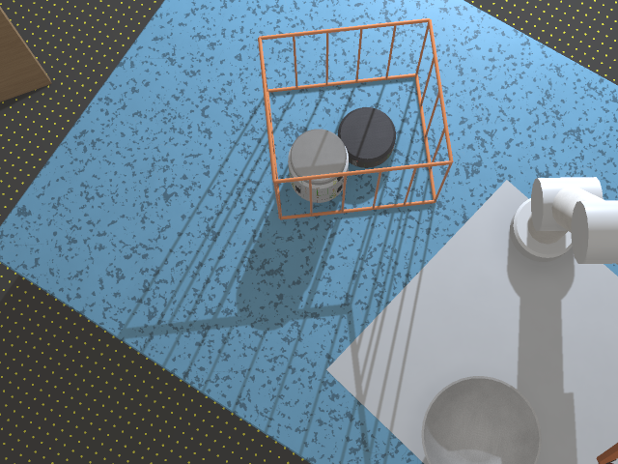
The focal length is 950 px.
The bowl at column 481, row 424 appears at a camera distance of 131 cm.
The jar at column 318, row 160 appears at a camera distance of 131 cm.
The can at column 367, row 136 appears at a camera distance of 138 cm.
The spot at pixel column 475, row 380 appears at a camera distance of 129 cm.
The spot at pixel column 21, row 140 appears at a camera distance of 210 cm.
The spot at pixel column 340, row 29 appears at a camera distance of 126 cm.
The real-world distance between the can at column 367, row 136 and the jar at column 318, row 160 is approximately 11 cm.
